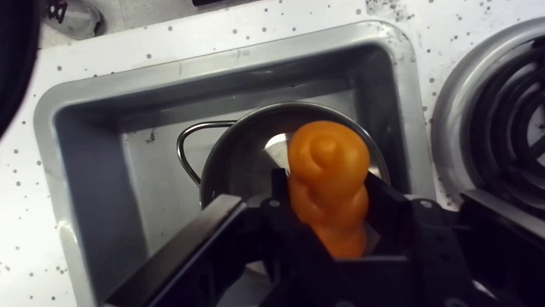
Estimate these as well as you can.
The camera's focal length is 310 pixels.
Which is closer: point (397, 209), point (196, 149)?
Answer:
point (397, 209)
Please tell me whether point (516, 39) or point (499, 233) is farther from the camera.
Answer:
point (516, 39)
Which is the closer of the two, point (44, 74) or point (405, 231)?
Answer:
point (405, 231)
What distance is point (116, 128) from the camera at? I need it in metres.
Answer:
0.274
